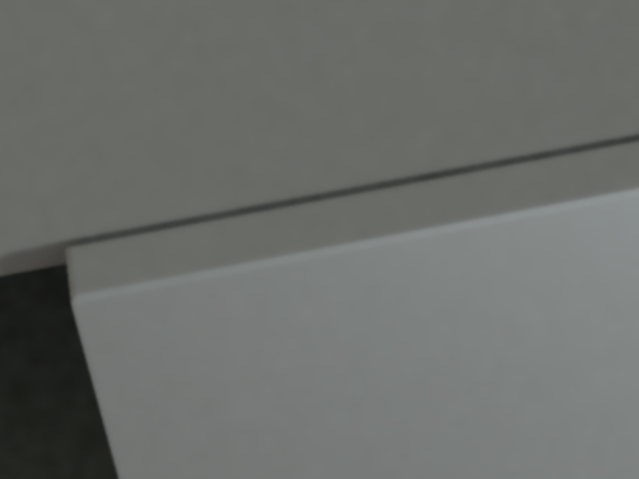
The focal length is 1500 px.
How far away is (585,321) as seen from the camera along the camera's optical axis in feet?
0.947

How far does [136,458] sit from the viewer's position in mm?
290

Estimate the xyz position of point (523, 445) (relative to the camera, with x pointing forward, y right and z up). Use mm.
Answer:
(312, 43, -43)

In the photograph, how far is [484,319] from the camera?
282 mm

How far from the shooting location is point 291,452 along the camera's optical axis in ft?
0.980

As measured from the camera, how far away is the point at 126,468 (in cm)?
29.2

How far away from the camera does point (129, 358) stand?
0.271 m

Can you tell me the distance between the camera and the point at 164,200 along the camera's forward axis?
27.4cm

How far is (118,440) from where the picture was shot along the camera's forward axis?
0.937ft

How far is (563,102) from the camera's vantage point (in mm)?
286
